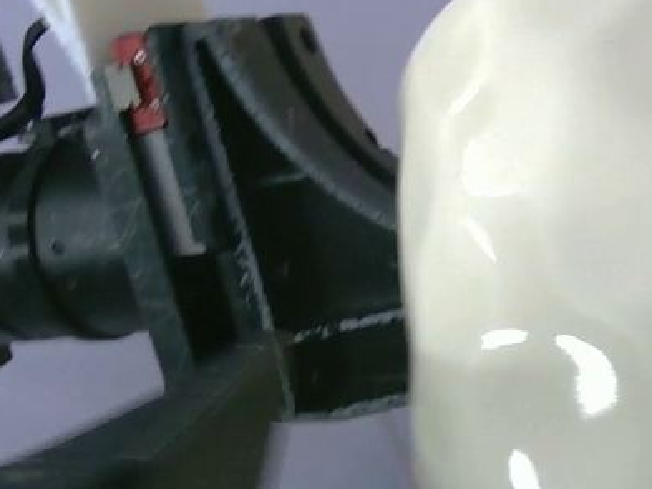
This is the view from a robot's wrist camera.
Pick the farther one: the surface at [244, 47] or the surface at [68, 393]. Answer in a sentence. The farther one is the surface at [68, 393].
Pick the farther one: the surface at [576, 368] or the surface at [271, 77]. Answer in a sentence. The farther one is the surface at [271, 77].
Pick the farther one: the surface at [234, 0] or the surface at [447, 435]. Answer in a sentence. The farther one is the surface at [234, 0].
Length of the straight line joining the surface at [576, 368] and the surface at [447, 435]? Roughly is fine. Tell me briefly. Approximately 24mm.
